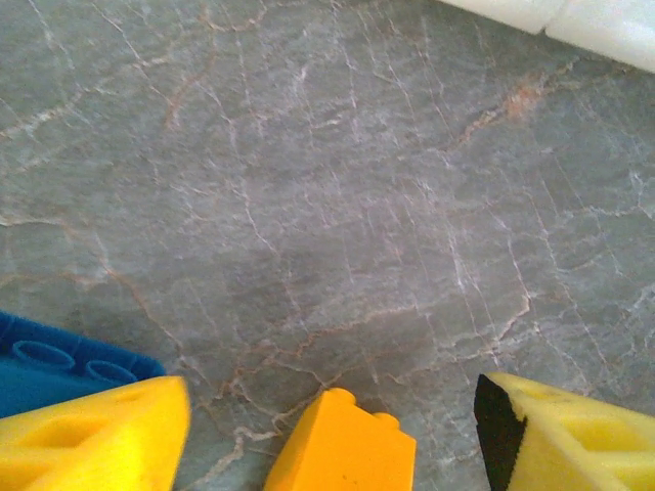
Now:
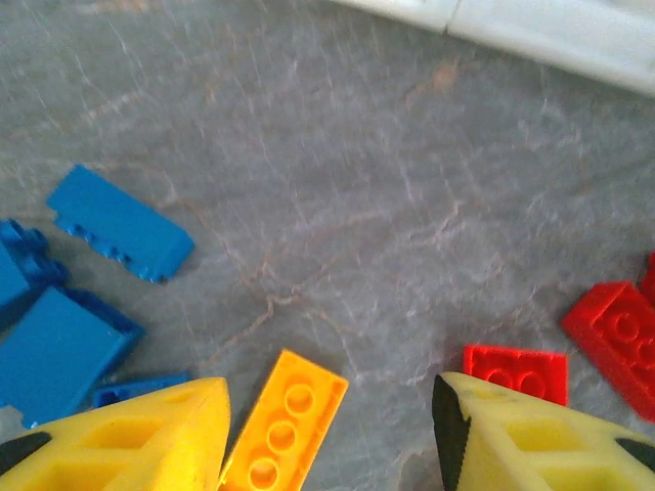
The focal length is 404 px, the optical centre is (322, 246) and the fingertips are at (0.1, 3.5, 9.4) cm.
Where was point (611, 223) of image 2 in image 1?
out of view
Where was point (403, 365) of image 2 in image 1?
out of view
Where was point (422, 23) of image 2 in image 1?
[505, 16]
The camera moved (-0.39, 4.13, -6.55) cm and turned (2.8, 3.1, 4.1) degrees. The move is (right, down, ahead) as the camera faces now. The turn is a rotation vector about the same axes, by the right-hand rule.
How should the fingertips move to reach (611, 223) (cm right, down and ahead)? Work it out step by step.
Match in image 1: out of view, so can't triangulate
Depth ≈ 22.2 cm
Right of the camera ≈ 16.1 cm
Down from the camera ≈ -1.3 cm
From the fingertips = (right, down, depth) - fingertips = (16.1, -1.3, 22.2) - (0.1, 3.5, 9.4) = (16.0, -4.8, 12.8) cm
Between the fingers? no
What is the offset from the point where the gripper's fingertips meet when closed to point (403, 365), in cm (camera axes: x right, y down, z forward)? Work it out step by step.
Match in image 1: out of view, so can't triangulate
Depth ≈ 19.0 cm
Right of the camera = (x - centre x) * depth / focal length = (403 - 322) * 19.0 / 404 = 3.8 cm
Down from the camera = (y - centre y) * depth / focal length = (365 - 246) * 19.0 / 404 = 5.6 cm
From the fingertips = (right, down, depth) - fingertips = (3.8, 5.6, 19.0) - (0.1, 3.5, 9.4) = (3.7, 2.1, 9.6) cm
Between the fingers? no
